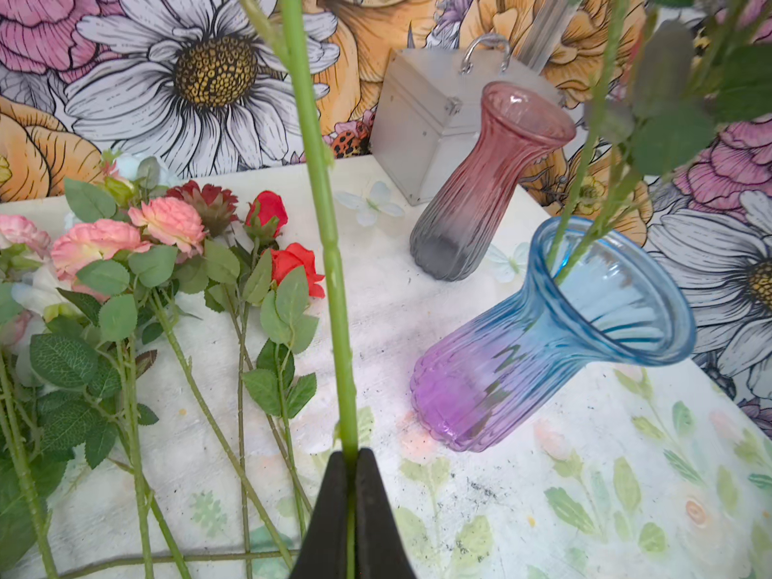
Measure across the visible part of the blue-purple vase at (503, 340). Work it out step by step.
Real span ≈ 21.9 cm
Edges: (410, 382), (663, 268)
Span in the image = √((663 − 410)² + (382 − 268)²) = 277 px
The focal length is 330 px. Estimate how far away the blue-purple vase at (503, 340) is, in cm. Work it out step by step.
Distance from the camera = focal length × real span ÷ span in the image = 330 × 21.9 ÷ 277 = 26.1 cm
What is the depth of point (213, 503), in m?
0.275
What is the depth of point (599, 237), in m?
0.207
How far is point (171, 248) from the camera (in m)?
0.319
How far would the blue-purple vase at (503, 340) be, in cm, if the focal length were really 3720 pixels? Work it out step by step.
Distance from the camera = focal length × real span ÷ span in the image = 3720 × 21.9 ÷ 277 = 294.1 cm
